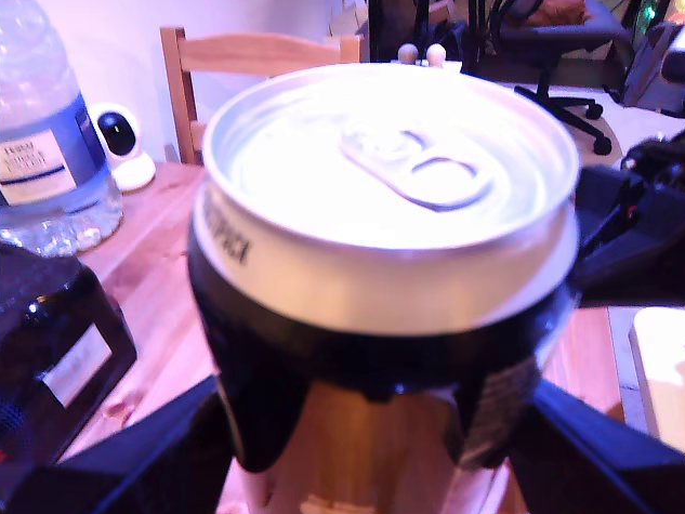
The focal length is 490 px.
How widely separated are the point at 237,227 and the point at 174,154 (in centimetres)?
96.3

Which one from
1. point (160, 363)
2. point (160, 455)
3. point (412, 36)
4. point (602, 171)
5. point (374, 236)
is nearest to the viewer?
point (374, 236)

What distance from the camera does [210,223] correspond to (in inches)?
2.74

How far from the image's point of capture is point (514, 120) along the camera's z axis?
0.258ft

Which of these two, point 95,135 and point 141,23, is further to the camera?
point 141,23

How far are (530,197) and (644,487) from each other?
0.045 m

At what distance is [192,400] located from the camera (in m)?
0.105

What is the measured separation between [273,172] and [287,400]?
3.3 cm

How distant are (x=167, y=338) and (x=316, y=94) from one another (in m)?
0.466

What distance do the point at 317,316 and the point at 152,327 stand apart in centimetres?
49.7

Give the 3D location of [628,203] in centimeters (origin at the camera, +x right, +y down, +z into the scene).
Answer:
(14.5, -2.7, 24.8)

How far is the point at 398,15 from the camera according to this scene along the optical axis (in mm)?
2531

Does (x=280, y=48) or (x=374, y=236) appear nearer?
(x=374, y=236)

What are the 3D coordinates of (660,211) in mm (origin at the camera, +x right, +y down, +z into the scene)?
(147, -21, 225)

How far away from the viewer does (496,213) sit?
0.218 ft

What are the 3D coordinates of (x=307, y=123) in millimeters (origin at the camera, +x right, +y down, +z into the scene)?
(-6, -22, 80)

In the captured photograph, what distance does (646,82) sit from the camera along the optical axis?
241.9 centimetres

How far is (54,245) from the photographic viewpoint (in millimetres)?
598

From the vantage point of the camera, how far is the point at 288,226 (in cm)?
6.1

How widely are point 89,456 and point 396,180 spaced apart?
0.069 m

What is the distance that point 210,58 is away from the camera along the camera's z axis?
786 mm

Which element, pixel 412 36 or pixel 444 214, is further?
pixel 412 36

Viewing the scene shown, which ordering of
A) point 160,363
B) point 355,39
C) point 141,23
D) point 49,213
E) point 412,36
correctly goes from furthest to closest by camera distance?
1. point 412,36
2. point 141,23
3. point 355,39
4. point 49,213
5. point 160,363
